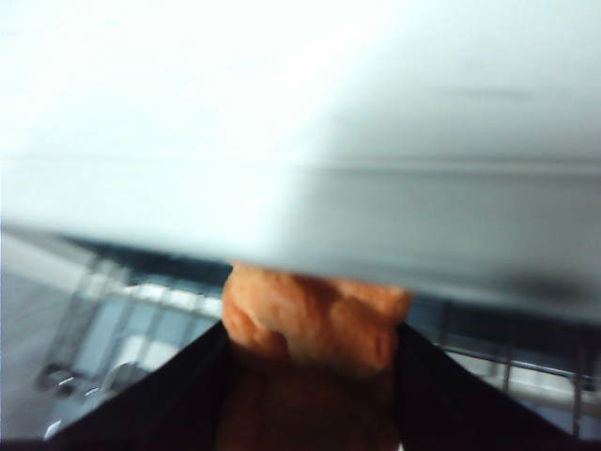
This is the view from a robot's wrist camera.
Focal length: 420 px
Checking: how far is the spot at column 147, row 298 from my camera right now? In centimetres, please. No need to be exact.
29

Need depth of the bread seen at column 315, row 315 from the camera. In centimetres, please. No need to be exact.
9

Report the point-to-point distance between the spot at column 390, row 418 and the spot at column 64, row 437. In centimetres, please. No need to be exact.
6

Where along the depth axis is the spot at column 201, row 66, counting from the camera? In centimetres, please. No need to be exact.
12

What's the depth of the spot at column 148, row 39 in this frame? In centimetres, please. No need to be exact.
12

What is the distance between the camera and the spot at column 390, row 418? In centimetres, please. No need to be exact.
10

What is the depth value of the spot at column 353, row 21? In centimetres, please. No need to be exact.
7

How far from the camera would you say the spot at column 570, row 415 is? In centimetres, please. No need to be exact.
19

